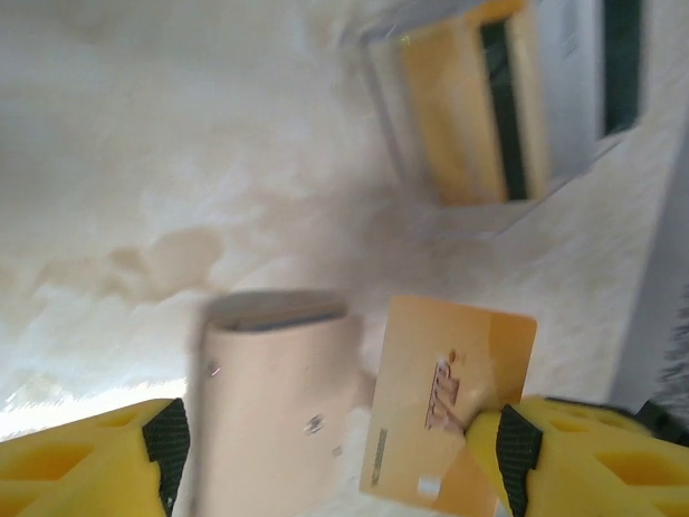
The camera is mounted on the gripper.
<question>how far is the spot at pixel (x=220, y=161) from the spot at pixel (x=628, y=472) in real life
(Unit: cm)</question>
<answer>Around 14.8 cm.</answer>
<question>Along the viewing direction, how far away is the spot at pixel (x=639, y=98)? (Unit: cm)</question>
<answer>Around 22.2 cm.</answer>
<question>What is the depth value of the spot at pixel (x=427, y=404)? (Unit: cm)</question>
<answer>Around 17.0 cm.</answer>
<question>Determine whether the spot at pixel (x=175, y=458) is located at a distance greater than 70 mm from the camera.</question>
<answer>Yep.</answer>
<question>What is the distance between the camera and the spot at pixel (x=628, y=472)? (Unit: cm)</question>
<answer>Around 7.0 cm.</answer>
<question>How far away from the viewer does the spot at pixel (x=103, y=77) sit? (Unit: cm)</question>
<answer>Around 13.2 cm.</answer>
